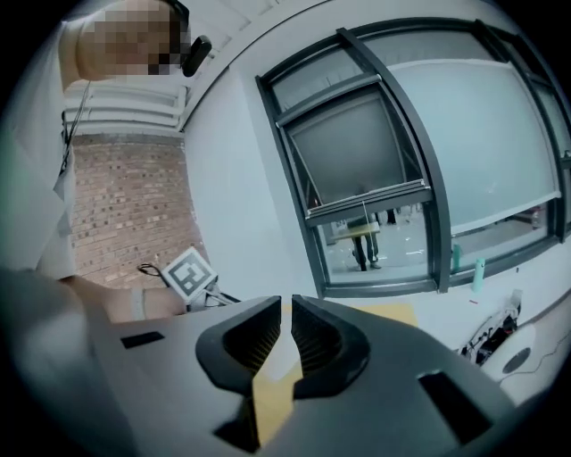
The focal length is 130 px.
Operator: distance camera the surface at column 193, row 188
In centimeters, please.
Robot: 135.3 cm.
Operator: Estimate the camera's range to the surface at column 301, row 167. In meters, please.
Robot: 1.085 m.
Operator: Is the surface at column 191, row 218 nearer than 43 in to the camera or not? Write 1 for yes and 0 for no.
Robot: 0
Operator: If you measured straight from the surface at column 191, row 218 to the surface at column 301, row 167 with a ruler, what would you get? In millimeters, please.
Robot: 1345 mm.
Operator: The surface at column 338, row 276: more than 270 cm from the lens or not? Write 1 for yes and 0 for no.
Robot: 0
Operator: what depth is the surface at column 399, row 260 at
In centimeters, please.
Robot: 100.1 cm.
